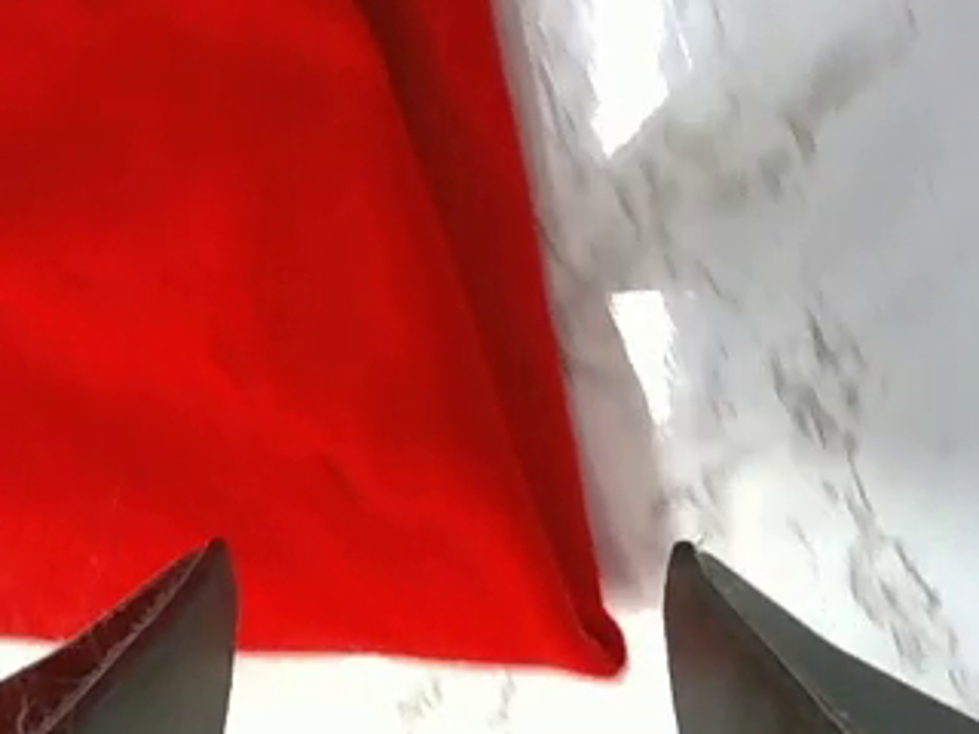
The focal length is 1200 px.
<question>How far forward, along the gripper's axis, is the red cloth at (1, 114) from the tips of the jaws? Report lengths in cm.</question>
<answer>approx. 7 cm</answer>
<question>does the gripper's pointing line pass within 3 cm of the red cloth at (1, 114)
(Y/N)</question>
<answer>N</answer>
